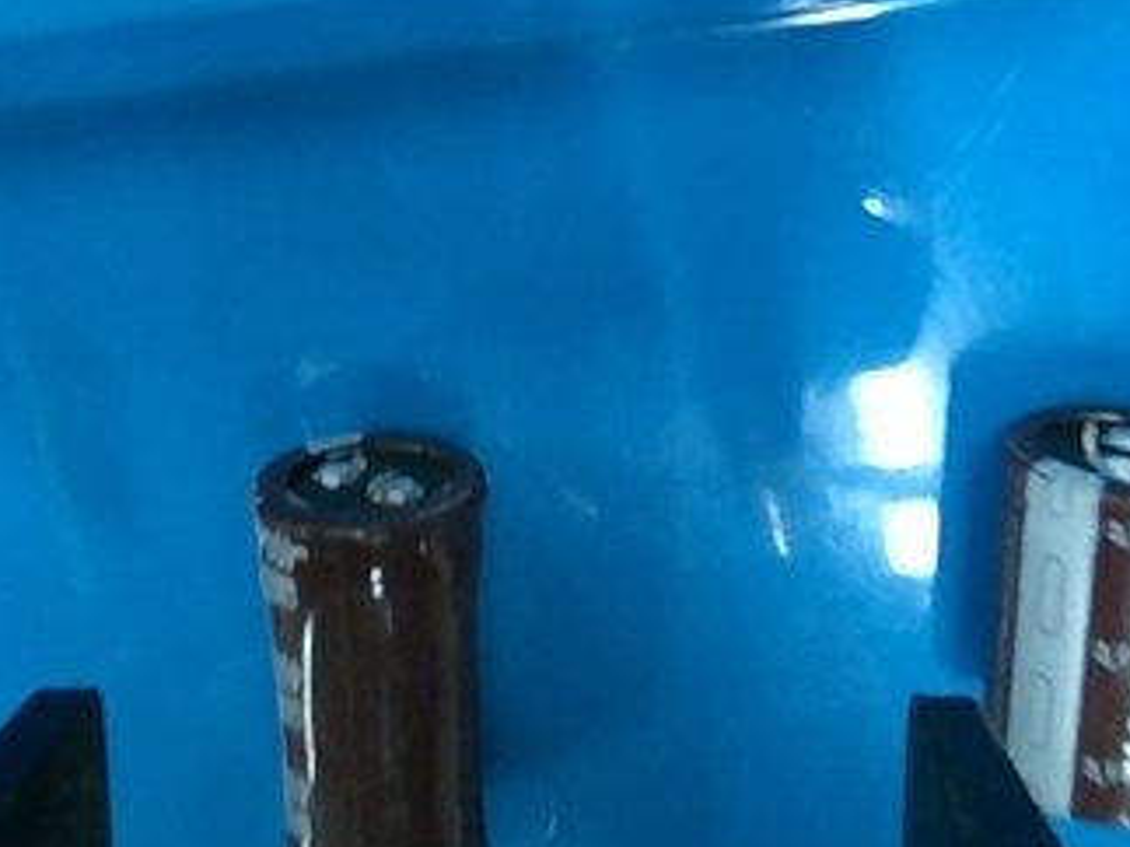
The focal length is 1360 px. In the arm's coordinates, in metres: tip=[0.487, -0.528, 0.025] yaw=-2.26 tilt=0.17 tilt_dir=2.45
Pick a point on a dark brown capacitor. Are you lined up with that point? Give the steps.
Dark brown capacitor: pixel (372, 691)
Spot straight below the gripper: (519, 640)
Error right in the picture ≈ -0.015 m
Error up in the picture ≈ 0.012 m (as if seen from straight overhead; perspective puts the point's pixel below the landing spot)
Picture right, in the arm's axes = (cos(yaw), sin(yaw)) = (cos(-2.26), sin(-2.26)) = (-0.636, -0.772)
Picture up, in the arm's axes = (-sin(yaw), cos(yaw)) = (0.772, -0.636)
Move = error right × picture right + error up × picture up = -0.015 × (-0.636, -0.772) + 0.012 × (0.772, -0.636) = (0.019, 0.004) m
New position = tip + move = (0.487, -0.528) + (0.019, 0.004) = (0.506, -0.524) m
Length of the move = √(0.019² + 0.004²) = 0.019 m
Lined up (within 0.02 m)? 0.019 < 0.02, so yes
